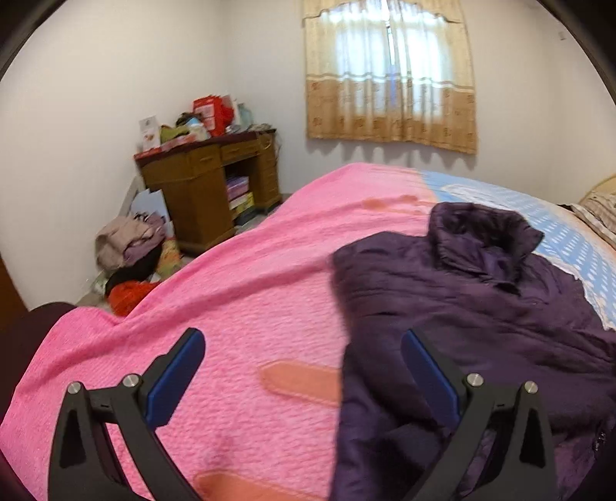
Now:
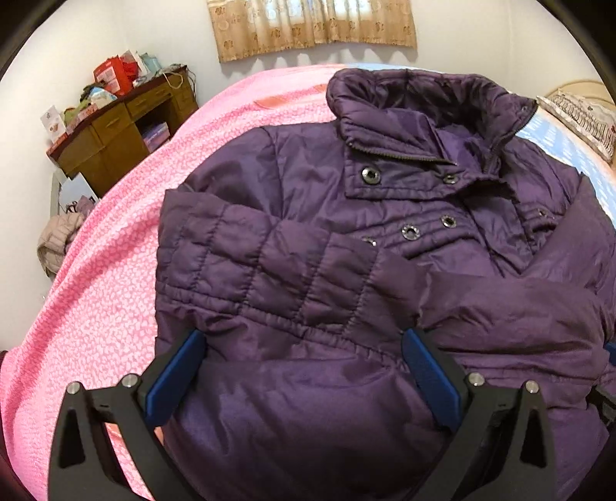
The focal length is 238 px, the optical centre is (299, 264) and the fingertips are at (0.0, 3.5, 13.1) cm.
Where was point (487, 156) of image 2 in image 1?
[510, 270]
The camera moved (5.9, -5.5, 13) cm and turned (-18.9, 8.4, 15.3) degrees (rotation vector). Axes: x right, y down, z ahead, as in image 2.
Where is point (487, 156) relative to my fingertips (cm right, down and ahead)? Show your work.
In image 1: (510, 270)
Lens distortion: too large to triangulate
Depth ≈ 16.2 cm
Right of the camera ≈ 18.6 cm
Down from the camera ≈ -10.7 cm
From the fingertips = (right, down, depth) - fingertips = (18.6, -10.7, 16.2) - (0.0, 3.5, 13.1) = (18.6, -14.2, 3.1) cm
Between the fingers? no
